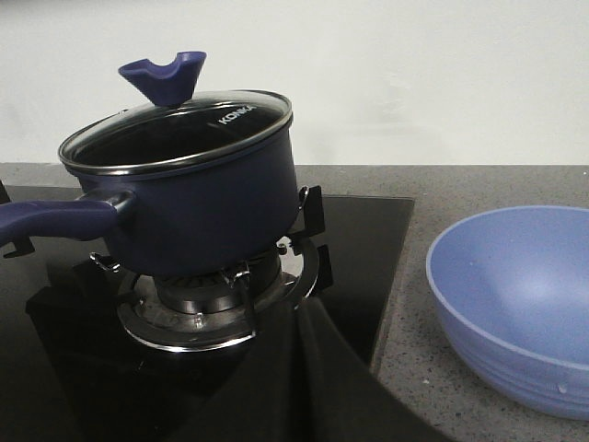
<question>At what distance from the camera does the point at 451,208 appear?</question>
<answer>Roughly 47.5 cm</answer>
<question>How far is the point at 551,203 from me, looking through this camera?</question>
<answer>Roughly 45.7 cm</answer>
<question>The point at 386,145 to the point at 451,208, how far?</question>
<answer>Roughly 15.1 cm</answer>
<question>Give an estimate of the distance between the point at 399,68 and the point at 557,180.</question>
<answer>Roughly 21.6 cm</answer>
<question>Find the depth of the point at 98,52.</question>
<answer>Roughly 64.1 cm</answer>
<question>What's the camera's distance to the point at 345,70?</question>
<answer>Roughly 56.0 cm</answer>
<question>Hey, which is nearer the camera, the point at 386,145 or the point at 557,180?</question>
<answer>The point at 557,180</answer>
